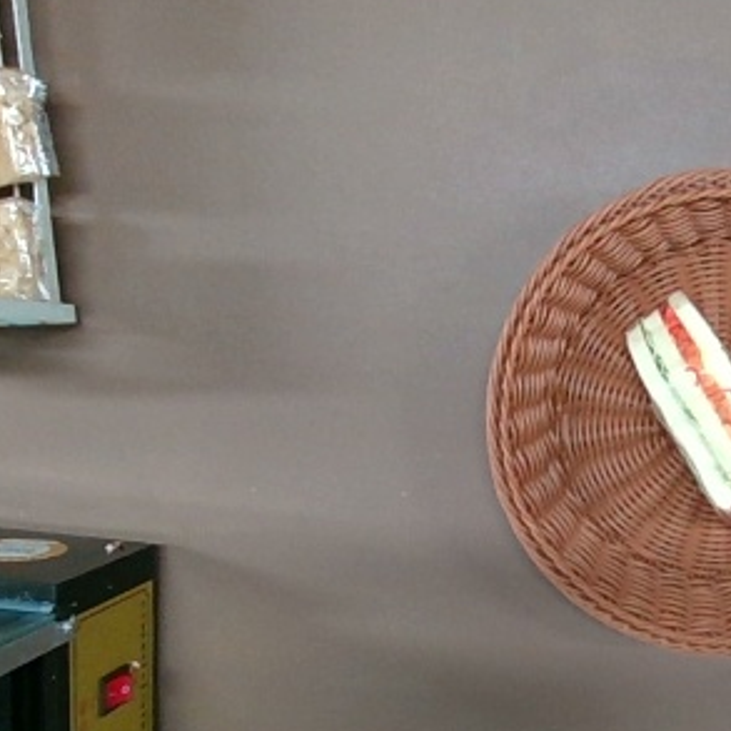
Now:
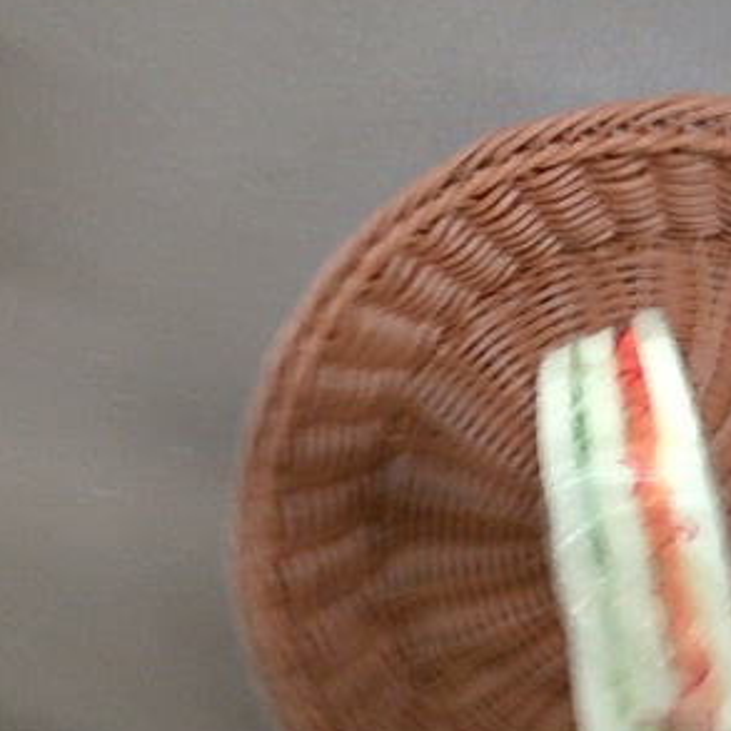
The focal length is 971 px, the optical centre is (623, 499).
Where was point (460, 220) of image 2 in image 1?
[564, 279]
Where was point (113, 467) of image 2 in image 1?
[406, 476]
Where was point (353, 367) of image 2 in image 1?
[529, 373]
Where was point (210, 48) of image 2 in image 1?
[397, 231]
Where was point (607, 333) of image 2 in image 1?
[656, 311]
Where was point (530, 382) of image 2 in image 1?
[623, 351]
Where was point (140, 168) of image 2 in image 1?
[378, 307]
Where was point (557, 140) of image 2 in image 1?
[603, 222]
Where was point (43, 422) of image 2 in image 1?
[362, 464]
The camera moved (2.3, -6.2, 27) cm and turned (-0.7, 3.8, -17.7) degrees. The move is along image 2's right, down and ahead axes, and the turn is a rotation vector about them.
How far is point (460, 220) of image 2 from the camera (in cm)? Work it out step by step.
In image 1: (564, 279)
Lens distortion: small
Without the rotation = (564, 279) rotated by (0.7, -3.8, 17.7) degrees = (572, 248)
Shift in x = 572 - 460 = 112 px
Pixels from centre = 572 - 623 = -51 px
Depth = (focal length × move right - pixels from centre × move ahead) / shift = (971 × 2.3 - (-51) × 27) / 112 = (2233.3 - (-1377)) / 112 = 3610.3 / 112 = 32.2 cm
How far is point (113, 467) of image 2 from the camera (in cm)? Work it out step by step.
In image 1: (406, 476)
Lens distortion: small
Without the rotation = (406, 476) rotated by (0.7, -3.8, 17.7) degrees = (358, 388)
Shift in x = 358 - 113 = 245 px
Pixels from centre = 358 - 623 = -265 px
Depth = (focal length × move right - pixels from centre × move ahead) / shift = (971 × 2.3 - (-265) × 27) / 245 = (2233.3 - (-7155)) / 245 = 9388.3 / 245 = 38.3 cm
